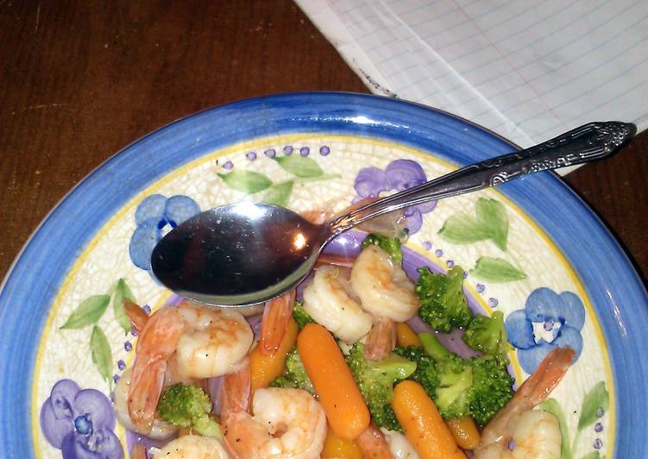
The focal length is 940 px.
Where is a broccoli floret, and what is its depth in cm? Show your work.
Position in the image: (468, 382)
Endpoints: (418, 336), (502, 406)
Span in pixels = sqrt((502 - 418)^2 + (406 - 336)^2) = 109 px
True span ≈ 4.1 cm
Depth = focal length * true span / span in pixels = 940 * 4.1 / 109 = 35.4 cm
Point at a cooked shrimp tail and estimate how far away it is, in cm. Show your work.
Position in the image: (152, 365)
Endpoints: (136, 427), (167, 308)
Span in pixels = sqrt((167 - 136)^2 + (427 - 308)^2) = 123 px
True span ≈ 4.5 cm
Depth = focal length * true span / span in pixels = 940 * 4.5 / 123 = 34.4 cm
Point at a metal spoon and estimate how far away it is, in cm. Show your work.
Position in the image: (296, 242)
Endpoints: (158, 277), (634, 128)
Span in pixels = sqrt((634 - 158)^2 + (277 - 128)^2) = 499 px
True span ≈ 18.7 cm
Depth = focal length * true span / span in pixels = 940 * 18.7 / 499 = 35.2 cm
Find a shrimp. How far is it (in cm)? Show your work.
Position in the image: (189, 348)
Endpoints: (127, 401), (237, 313)
Span in pixels = sqrt((237 - 127)^2 + (401 - 313)^2) = 141 px
True span ≈ 5.2 cm
Depth = focal length * true span / span in pixels = 940 * 5.2 / 141 = 34.7 cm
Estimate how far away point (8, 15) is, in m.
0.43
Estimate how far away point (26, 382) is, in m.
0.32
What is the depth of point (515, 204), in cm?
34.9
